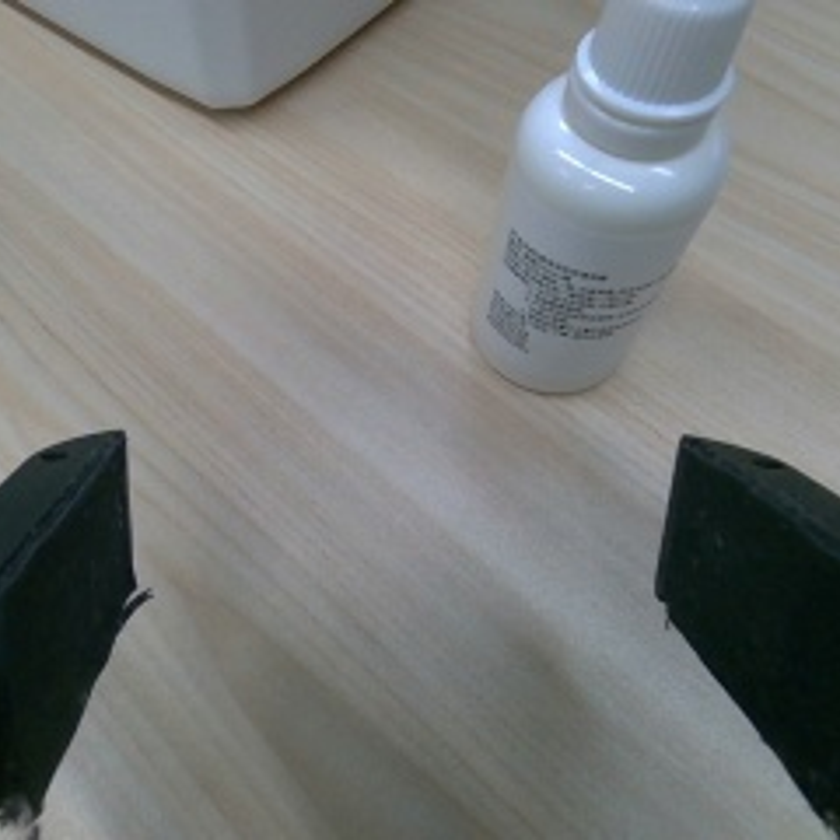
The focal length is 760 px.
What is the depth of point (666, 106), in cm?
9.6
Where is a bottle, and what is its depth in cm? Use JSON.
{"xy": [617, 169], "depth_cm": 10.4}
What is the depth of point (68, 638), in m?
0.075
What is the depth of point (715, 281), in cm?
16.1
